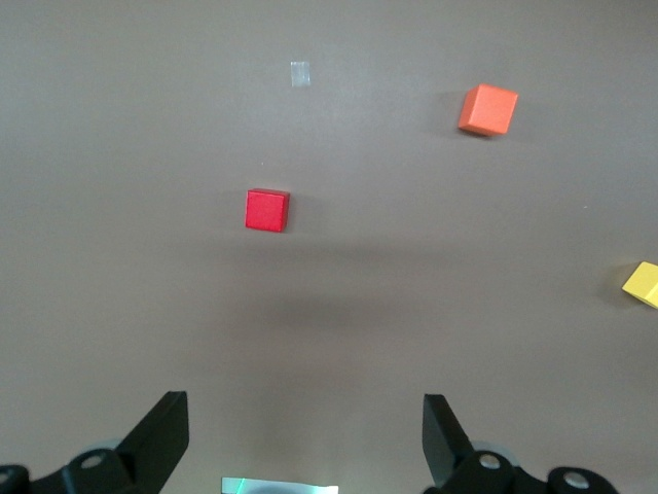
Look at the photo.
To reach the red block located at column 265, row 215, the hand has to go left.
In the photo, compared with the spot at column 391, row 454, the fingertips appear higher.
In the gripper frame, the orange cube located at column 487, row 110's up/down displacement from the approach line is 20.6 centimetres up.
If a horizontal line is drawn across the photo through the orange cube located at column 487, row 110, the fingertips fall below it.
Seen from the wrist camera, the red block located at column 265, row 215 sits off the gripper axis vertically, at 7.7 centimetres up.
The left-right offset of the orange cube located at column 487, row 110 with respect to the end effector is 20.1 centimetres right.
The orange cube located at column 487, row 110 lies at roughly 48.6 centimetres from the camera.
